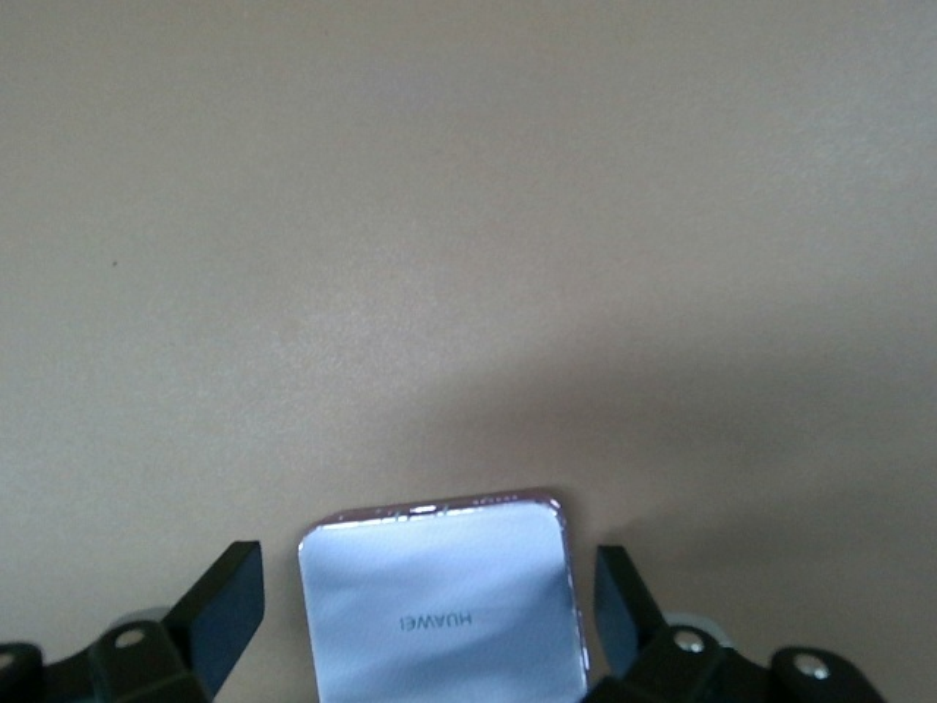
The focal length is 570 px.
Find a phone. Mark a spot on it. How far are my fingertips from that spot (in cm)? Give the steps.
Where the fingertips would meet: at (434, 560), depth ≈ 16.4 cm
Phone: at (441, 599), depth ≈ 15.2 cm
Ahead = object depth − fingertip depth = 15.2 − 16.4 = -1.2 cm
Right of the fingertips ≈ 0.2 cm
Down from the fingertips ≈ 0.7 cm
Straight-line distance = √(ahead² + right² + down²) = √((-1.2)² + 0.2² + 0.7²) = 1.4 cm
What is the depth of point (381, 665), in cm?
15.3
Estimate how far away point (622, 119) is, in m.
0.170
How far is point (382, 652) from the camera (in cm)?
15.3
